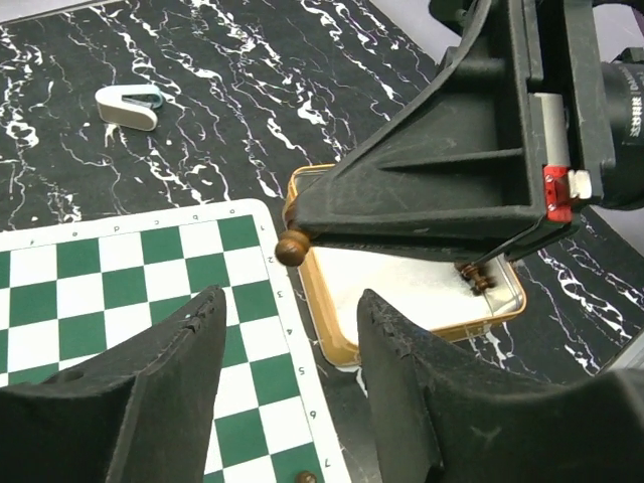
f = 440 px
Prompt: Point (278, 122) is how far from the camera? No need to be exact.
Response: 52 centimetres

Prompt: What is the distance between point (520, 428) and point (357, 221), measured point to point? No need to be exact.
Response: 11 centimetres

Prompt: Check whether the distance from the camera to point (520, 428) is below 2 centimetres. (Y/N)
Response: N

